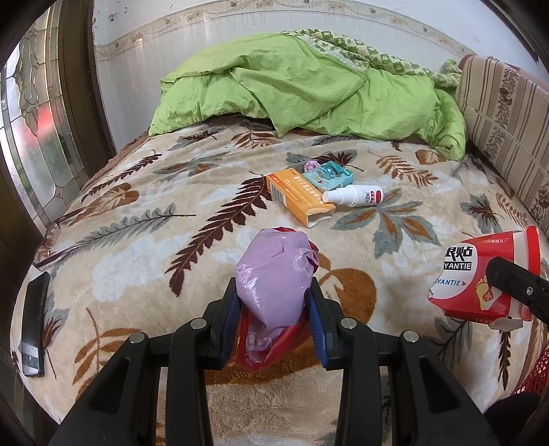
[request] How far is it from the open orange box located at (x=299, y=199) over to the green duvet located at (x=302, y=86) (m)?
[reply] Around 0.380 m
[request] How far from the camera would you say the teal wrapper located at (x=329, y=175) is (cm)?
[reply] Around 31.3 cm
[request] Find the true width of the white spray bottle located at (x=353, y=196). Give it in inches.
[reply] Around 1.2 in
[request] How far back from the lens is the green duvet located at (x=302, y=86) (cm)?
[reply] Around 44.6 cm
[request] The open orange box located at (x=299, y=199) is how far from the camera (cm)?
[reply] Around 25.7 cm
